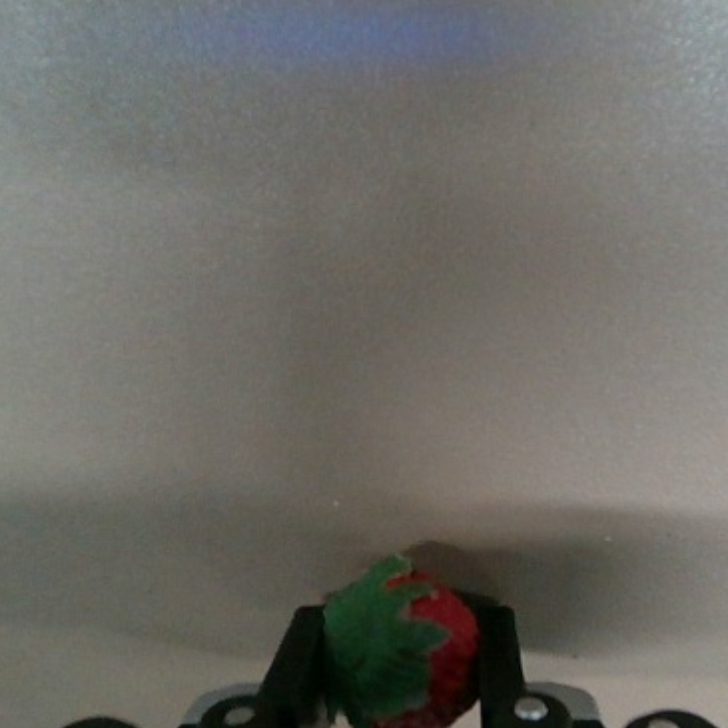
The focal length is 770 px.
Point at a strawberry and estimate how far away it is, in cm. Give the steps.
Location: (399, 629)
Edge pixels: (328, 655), (475, 648)
Span in the image = √((475 − 328)² + (655 − 648)²) = 147 px
True span ≈ 2.6 cm
Depth = focal length × true span / span in the image = 770 × 2.6 / 147 = 13.6 cm
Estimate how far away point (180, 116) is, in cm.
11.9
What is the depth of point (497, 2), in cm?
10.8
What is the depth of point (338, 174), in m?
0.120
